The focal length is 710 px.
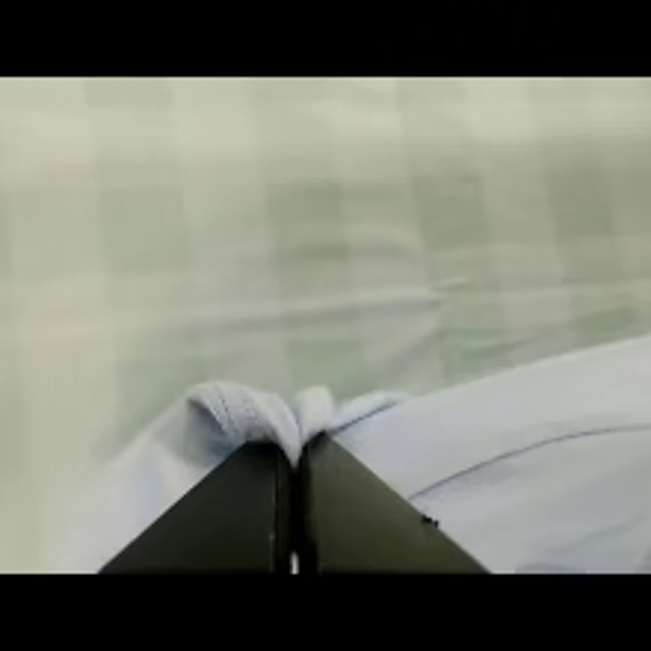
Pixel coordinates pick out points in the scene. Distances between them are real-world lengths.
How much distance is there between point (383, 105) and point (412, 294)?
99mm

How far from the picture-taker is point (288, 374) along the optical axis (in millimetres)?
331

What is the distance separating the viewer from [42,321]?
303 millimetres

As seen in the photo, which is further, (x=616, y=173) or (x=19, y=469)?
(x=616, y=173)

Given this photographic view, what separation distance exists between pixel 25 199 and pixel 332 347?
6.04 inches

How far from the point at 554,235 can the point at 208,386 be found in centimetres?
20.3

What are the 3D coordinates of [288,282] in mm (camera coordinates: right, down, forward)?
(-18, -20, 339)

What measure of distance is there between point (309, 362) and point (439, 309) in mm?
73

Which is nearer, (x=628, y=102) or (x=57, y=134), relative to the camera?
(x=57, y=134)

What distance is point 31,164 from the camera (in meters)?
0.31

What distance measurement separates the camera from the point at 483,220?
373 millimetres

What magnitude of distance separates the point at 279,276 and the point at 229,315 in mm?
31

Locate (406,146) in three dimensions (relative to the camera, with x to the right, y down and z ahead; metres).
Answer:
(0.042, -0.092, 0.368)

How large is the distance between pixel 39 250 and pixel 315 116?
14.6 cm

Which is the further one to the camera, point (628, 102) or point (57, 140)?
point (628, 102)

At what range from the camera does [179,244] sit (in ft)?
1.07

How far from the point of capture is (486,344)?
0.36 meters

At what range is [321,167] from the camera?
35.1cm

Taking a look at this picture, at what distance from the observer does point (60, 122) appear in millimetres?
317

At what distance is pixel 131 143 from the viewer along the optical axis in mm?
325

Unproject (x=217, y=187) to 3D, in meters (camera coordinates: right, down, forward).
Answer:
(-0.051, -0.065, 0.334)
